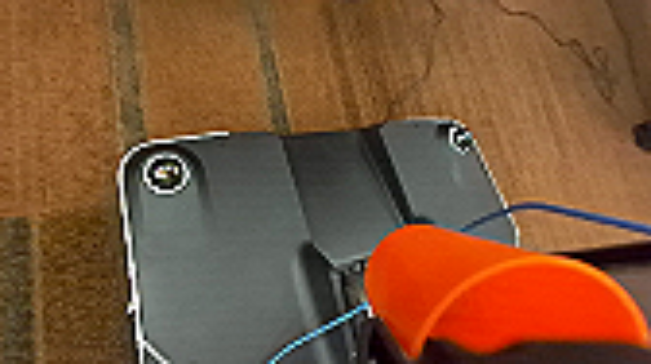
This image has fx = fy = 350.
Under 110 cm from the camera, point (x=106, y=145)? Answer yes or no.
yes
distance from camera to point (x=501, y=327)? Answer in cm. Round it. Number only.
15
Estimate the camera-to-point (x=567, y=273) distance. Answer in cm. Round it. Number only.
13
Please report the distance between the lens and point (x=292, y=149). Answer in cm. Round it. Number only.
59
